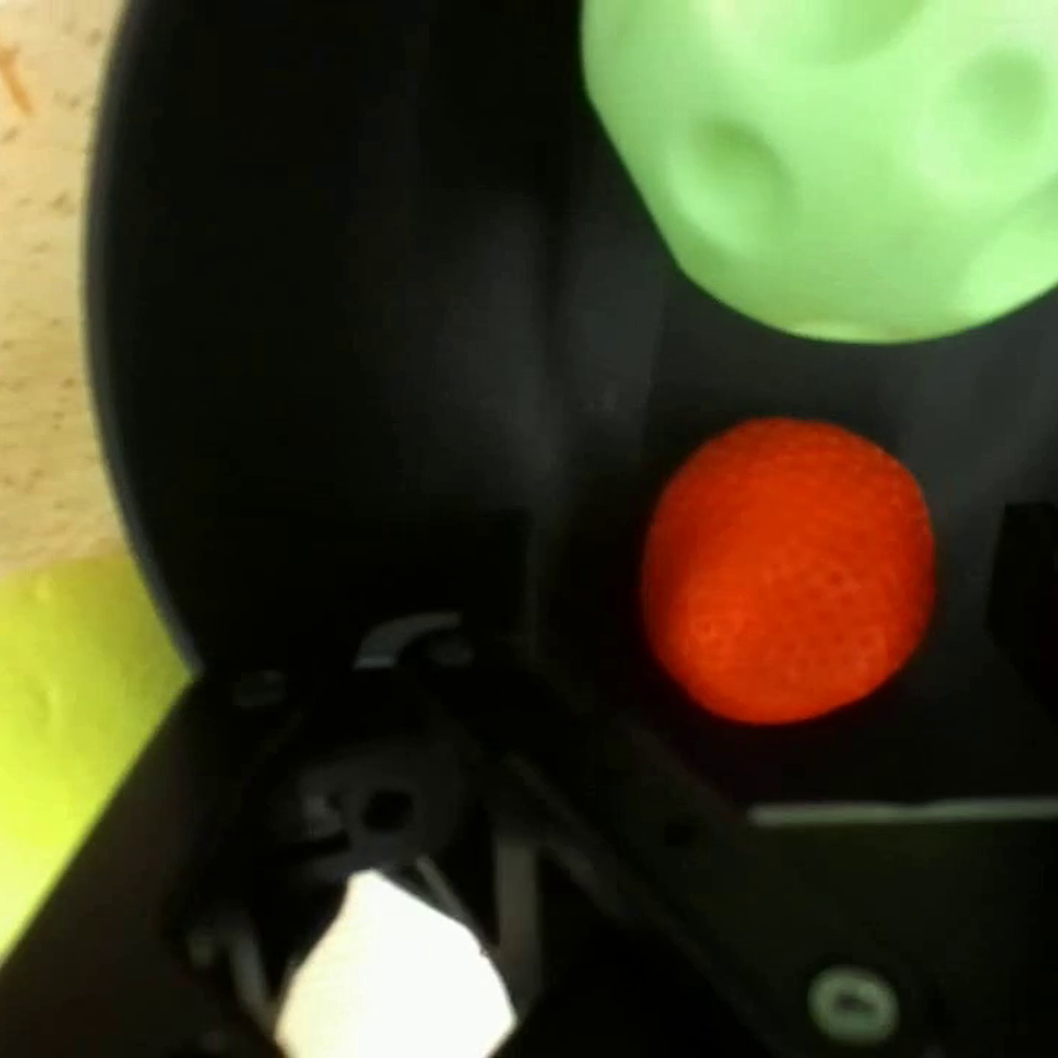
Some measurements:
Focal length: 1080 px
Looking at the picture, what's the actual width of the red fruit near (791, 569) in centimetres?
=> Around 4.2 cm
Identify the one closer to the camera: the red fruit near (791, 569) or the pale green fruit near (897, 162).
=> The pale green fruit
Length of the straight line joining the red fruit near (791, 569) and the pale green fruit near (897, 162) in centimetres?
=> Around 5.9 cm
